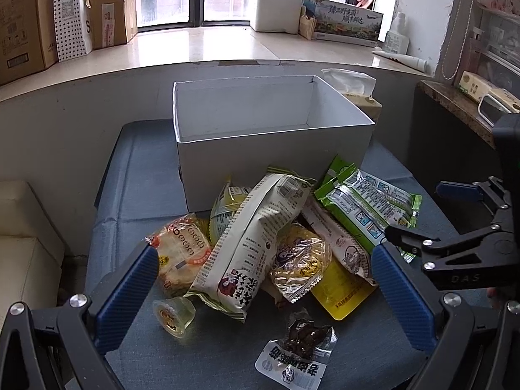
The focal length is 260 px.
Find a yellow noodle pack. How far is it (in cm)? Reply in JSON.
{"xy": [301, 261], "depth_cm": 26.2}
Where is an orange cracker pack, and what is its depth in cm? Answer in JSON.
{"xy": [179, 252], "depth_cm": 26.9}
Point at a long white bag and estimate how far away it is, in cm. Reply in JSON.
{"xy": [251, 249], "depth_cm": 23.7}
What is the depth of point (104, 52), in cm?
60.7
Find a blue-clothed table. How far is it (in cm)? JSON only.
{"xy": [204, 361], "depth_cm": 20.5}
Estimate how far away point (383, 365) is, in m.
0.205
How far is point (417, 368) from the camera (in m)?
0.195
